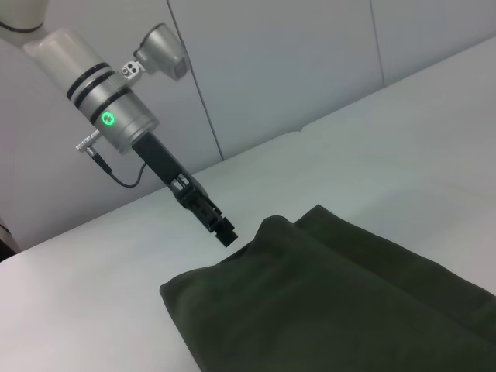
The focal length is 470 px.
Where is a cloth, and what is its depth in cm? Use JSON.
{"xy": [321, 294], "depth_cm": 46.3}
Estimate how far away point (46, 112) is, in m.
0.768
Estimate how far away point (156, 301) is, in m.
0.545
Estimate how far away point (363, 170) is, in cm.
68.2
